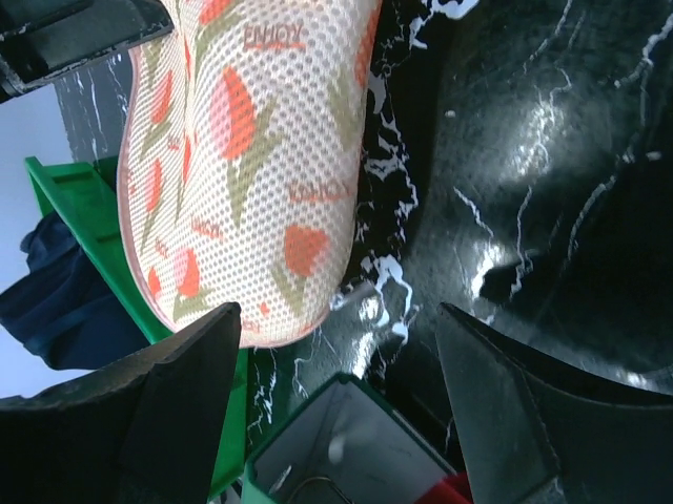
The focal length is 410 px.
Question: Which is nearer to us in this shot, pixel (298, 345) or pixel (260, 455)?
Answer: Pixel (260, 455), I think.

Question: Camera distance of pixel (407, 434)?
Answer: 198 mm from the camera.

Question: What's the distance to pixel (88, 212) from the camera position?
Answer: 394 mm or so.

